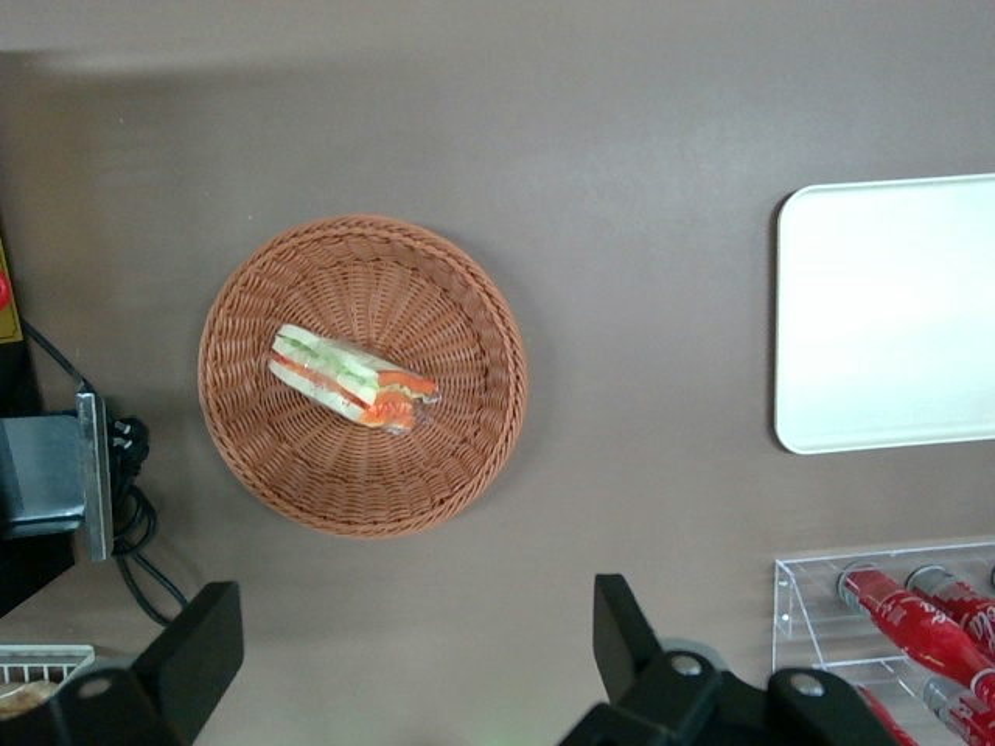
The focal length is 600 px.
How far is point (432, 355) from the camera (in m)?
0.578
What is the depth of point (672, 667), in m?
0.105
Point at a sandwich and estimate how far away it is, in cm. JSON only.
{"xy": [353, 378], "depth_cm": 47.7}
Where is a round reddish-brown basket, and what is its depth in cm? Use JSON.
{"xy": [453, 297], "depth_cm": 56.5}
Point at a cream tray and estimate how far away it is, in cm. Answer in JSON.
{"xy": [886, 311], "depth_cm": 59.8}
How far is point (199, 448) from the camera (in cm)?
60.0
